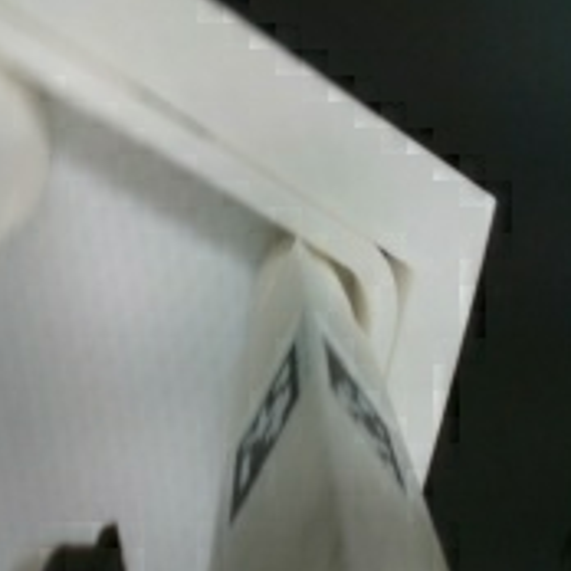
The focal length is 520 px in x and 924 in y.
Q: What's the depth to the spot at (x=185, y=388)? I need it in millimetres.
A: 187mm
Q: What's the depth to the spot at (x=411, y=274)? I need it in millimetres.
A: 161mm
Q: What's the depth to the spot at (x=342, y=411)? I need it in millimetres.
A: 86mm
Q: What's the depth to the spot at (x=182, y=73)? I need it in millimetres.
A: 147mm
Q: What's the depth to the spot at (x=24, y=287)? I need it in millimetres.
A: 179mm
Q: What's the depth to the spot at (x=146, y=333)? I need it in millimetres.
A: 184mm
